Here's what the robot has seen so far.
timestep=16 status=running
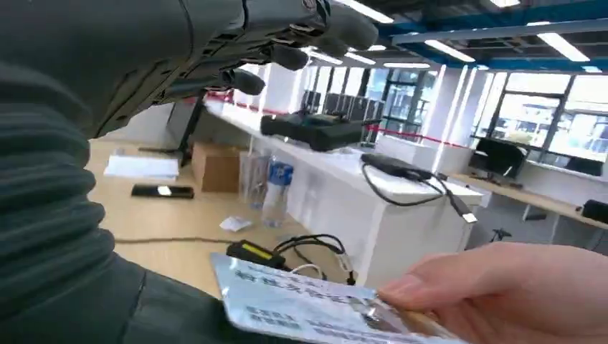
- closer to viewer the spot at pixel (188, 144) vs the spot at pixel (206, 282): The spot at pixel (206, 282)
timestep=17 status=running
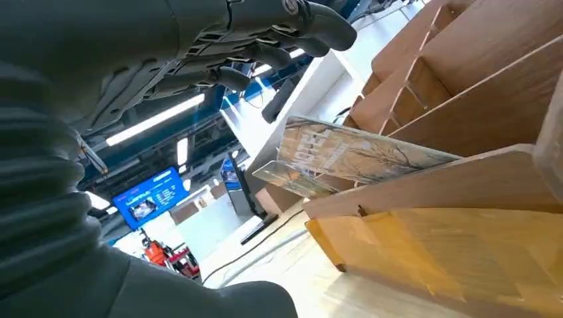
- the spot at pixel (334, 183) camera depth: 0.182 m
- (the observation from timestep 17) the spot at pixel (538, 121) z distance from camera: 0.094 m
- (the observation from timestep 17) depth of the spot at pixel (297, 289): 0.293 m
